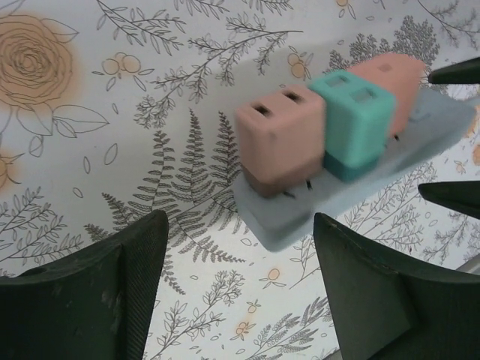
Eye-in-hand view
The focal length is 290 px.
(1) You're trying to reach the teal charger. Move left or right?
Solution: Right
(2) Going 4cm along the direction the fingers point: short of the teal charger still? True or false?
Solution: False
